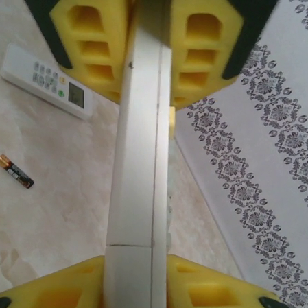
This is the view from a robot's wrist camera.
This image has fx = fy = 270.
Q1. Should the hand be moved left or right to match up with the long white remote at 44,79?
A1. Left.

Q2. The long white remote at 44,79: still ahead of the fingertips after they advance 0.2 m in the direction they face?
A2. Yes.

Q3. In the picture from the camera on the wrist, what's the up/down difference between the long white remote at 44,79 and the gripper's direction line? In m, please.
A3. Up: 0.024 m.

